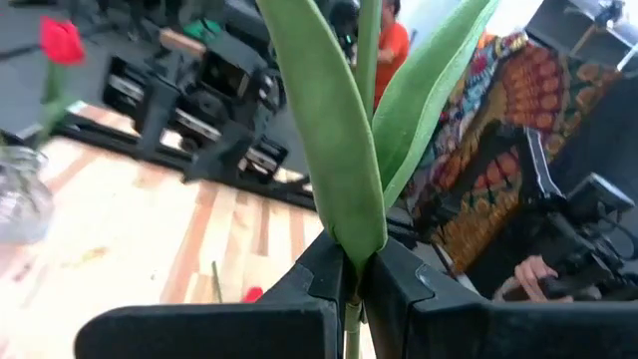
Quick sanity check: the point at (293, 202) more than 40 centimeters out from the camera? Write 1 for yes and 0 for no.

1

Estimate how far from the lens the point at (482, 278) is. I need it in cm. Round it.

Approximately 242 centimeters.

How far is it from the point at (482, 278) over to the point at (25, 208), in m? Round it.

Approximately 2.65 meters.

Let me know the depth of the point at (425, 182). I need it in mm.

Approximately 3194 millimeters.

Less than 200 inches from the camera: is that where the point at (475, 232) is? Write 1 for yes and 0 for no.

1

